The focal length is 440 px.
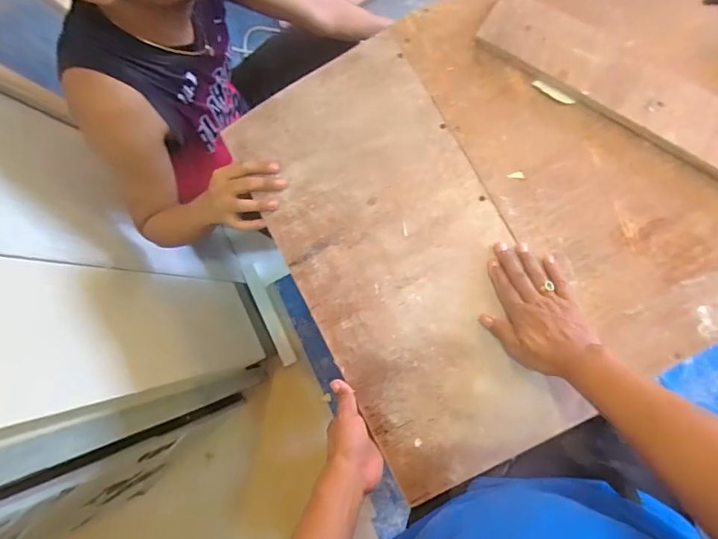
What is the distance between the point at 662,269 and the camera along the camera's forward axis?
53.0cm

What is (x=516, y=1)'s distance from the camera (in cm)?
57.5

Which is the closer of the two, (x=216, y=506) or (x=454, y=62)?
(x=454, y=62)

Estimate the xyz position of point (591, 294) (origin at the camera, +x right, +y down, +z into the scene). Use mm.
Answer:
(313, 33, 557)

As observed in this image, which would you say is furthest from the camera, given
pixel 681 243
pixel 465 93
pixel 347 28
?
pixel 347 28

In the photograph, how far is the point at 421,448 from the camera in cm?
58.6

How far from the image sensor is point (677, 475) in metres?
0.322

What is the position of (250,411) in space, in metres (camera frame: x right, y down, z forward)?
(-0.357, 0.475, 1.512)

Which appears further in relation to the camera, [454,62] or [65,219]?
[65,219]

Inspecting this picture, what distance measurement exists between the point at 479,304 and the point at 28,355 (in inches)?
34.29

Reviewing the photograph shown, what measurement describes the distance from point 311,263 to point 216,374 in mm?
701

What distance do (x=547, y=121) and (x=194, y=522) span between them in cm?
159.4

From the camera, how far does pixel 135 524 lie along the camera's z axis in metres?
1.428

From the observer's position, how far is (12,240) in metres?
0.729

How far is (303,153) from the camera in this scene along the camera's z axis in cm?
64.5

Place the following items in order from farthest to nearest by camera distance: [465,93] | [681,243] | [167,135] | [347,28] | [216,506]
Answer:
[216,506] > [347,28] > [167,135] > [465,93] > [681,243]

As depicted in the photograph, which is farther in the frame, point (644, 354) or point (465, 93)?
point (465, 93)

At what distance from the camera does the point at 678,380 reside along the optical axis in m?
1.185

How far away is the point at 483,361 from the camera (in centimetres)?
57.4

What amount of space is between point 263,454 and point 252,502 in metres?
0.166

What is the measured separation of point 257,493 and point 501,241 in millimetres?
1375

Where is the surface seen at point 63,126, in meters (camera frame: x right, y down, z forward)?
(-0.589, -0.287, 0.947)

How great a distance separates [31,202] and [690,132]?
102.1 centimetres
